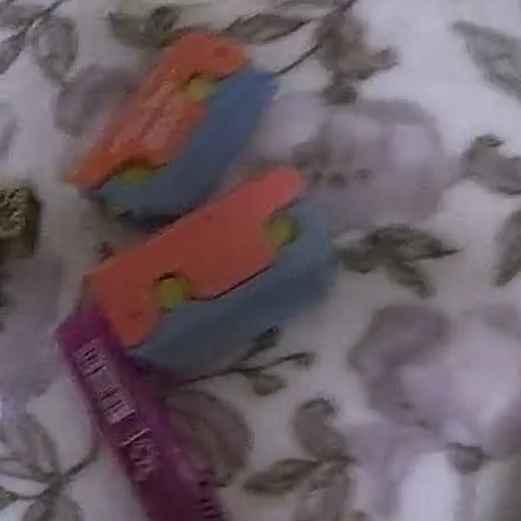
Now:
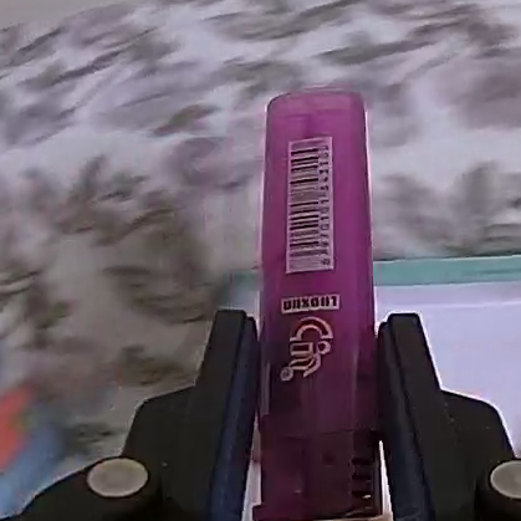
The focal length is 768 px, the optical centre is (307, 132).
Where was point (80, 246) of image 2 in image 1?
out of view
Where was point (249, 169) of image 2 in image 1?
out of view
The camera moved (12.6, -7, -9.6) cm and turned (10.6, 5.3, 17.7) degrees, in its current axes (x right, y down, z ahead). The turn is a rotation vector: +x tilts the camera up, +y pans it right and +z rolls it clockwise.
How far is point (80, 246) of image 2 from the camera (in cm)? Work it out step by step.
In image 1: out of view, so can't triangulate
Depth ≈ 39.7 cm
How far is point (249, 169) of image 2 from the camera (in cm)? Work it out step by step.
In image 1: out of view, so can't triangulate
Depth ≈ 40.4 cm
